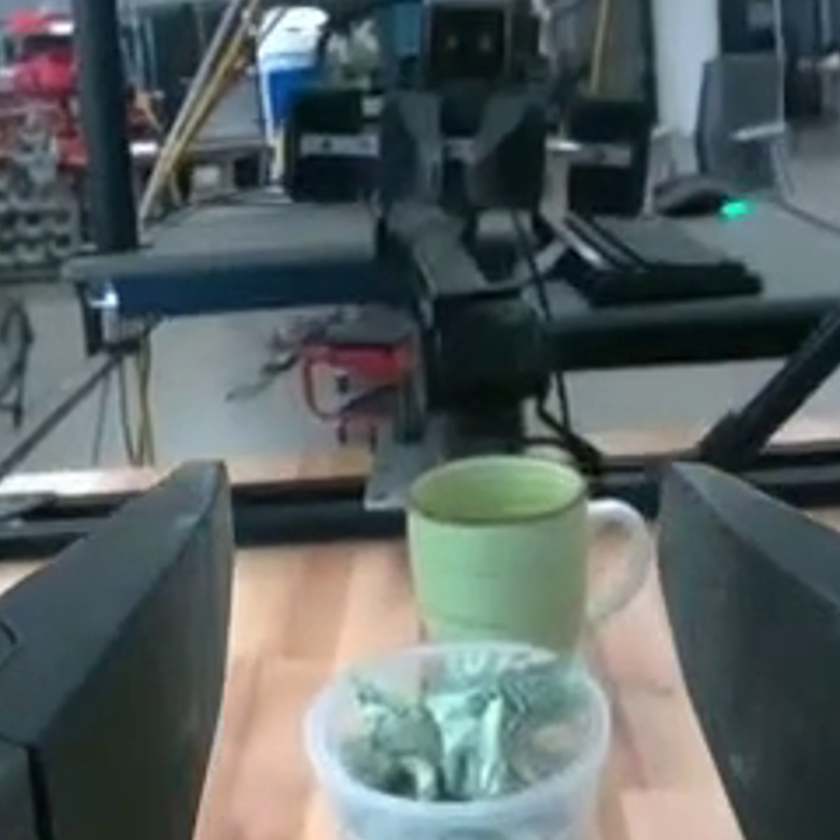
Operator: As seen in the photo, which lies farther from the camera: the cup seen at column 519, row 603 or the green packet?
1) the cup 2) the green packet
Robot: 1
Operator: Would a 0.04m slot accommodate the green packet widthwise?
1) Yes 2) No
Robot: 2
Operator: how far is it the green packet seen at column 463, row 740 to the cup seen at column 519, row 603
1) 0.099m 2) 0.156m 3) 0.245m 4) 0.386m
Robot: 1
